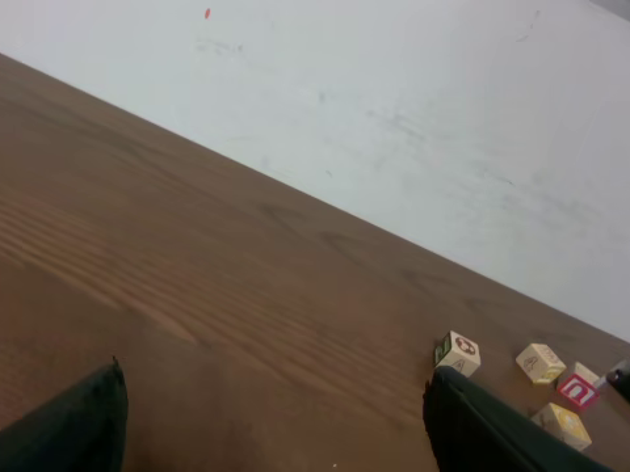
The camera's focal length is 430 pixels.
depth from camera for point x=154, y=54
(A) 260 millimeters
(B) 1139 millimeters
(C) 544 millimeters
C
What's the camera's distance to point x=466, y=275?
(A) 999 millimeters
(B) 630 millimeters
B
How far away does point x=495, y=365 sit from the point where this was shot?
(A) 898 millimeters
(B) 473 millimeters
B
I'm trying to figure out how much farther back point x=579, y=340 is than point x=180, y=417. Any idea?
(A) 564 millimeters
(B) 363 millimeters
B
I'm trying to tell which is farther from the camera, point x=179, y=426 or point x=194, y=72.
(A) point x=179, y=426
(B) point x=194, y=72
B
What's the spatial distance between point x=495, y=365 and point x=466, y=275?
(A) 178 millimeters
(B) 699 millimeters
(C) 90 millimeters
(D) 353 millimeters
A
